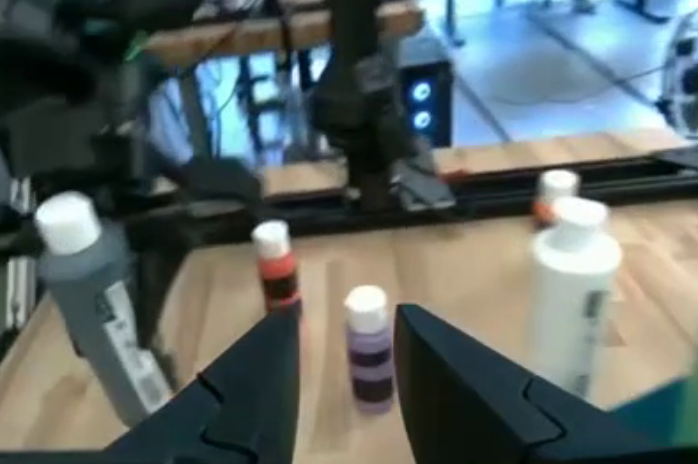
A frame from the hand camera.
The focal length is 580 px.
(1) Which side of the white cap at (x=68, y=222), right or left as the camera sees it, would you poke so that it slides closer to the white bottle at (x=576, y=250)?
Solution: Left
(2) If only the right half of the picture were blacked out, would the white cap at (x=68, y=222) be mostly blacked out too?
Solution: No
